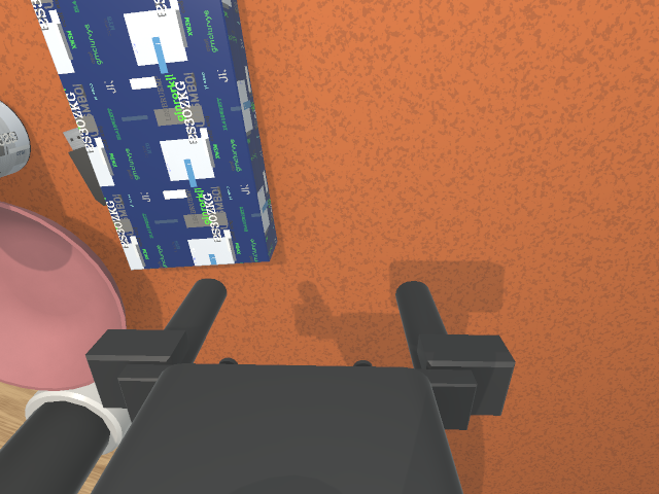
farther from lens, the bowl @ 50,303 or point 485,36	bowl @ 50,303
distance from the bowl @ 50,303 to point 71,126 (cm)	15
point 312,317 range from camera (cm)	31
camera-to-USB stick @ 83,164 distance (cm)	25
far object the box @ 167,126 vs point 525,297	point 525,297
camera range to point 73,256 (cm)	29
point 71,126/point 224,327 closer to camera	point 71,126
